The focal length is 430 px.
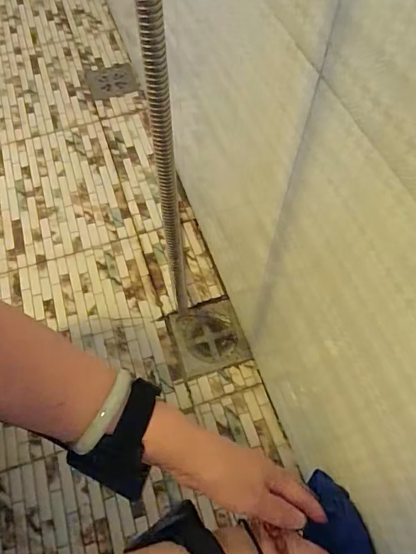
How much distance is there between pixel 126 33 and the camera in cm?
98.9

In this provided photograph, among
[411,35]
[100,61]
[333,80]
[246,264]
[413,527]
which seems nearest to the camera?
[411,35]

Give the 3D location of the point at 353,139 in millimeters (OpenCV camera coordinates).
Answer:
(80, -76, 242)

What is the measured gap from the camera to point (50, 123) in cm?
84.4

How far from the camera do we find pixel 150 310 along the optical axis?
0.660 m

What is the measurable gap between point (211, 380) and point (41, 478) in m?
0.250

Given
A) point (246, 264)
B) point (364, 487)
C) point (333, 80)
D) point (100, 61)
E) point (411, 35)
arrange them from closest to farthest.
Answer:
1. point (411, 35)
2. point (333, 80)
3. point (364, 487)
4. point (246, 264)
5. point (100, 61)

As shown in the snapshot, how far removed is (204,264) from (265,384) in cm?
21.3

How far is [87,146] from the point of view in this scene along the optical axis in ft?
2.707

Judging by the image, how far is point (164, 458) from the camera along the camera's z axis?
0.326 m

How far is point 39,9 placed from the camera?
1.009m

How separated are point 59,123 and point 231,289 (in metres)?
0.496

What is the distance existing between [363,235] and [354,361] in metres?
0.109

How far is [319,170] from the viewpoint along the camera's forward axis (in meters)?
0.291

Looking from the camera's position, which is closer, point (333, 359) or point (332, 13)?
point (332, 13)

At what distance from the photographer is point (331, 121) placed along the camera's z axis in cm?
25.7

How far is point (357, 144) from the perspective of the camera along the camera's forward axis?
0.240m

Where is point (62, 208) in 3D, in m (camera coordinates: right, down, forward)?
(-0.257, -0.121, 0.743)

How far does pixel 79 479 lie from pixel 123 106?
2.263ft

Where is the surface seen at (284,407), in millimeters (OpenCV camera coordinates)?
(100, 174, 597)

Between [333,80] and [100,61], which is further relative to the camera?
[100,61]

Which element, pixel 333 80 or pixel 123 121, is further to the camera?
pixel 123 121

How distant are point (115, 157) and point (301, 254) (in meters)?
0.556
